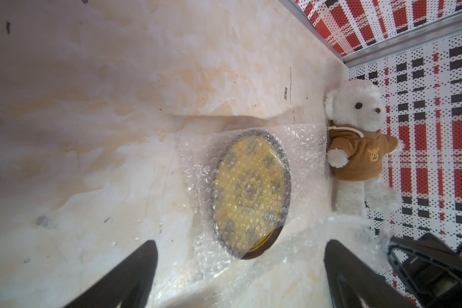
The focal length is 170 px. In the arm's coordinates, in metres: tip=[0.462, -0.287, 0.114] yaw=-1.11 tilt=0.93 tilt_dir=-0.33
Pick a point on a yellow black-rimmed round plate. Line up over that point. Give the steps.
Yellow black-rimmed round plate: at (250, 195)
Where the gripper would land: (171, 219)
Gap right in the image ≈ 0.110 m
Gap up in the image ≈ 0.014 m
Image right, in the arm's axes = (cos(yaw), sin(yaw)) = (cos(-1.11), sin(-1.11)) = (0.445, -0.896)
Image up, in the arm's axes = (-sin(yaw), cos(yaw)) = (0.896, 0.445)
Move = gap right × image right + gap up × image up = 0.110 × (0.445, -0.896) + 0.014 × (0.896, 0.445) = (0.061, -0.092) m
Target = tip + move = (0.462, -0.287) + (0.061, -0.092) = (0.523, -0.379) m
Distance to move = √(0.061² + (-0.092)²) = 0.110 m
Lined up to begin with (within 0.02 m)? 0.110 ≥ 0.02, so no
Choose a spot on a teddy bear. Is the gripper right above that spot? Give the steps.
Teddy bear: at (355, 108)
Where the gripper would land: (171, 219)
Gap right in the image ≈ 0.369 m
Gap up in the image ≈ 0.176 m
Image right, in the arm's axes = (cos(yaw), sin(yaw)) = (cos(-1.11), sin(-1.11)) = (0.445, -0.896)
Image up, in the arm's axes = (-sin(yaw), cos(yaw)) = (0.896, 0.445)
Move = gap right × image right + gap up × image up = 0.369 × (0.445, -0.896) + 0.176 × (0.896, 0.445) = (0.322, -0.252) m
Target = tip + move = (0.462, -0.287) + (0.322, -0.252) = (0.784, -0.539) m
Distance to move = √(0.322² + (-0.252)²) = 0.409 m
Lined up (within 0.02 m)? 0.409 ≥ 0.02, so no
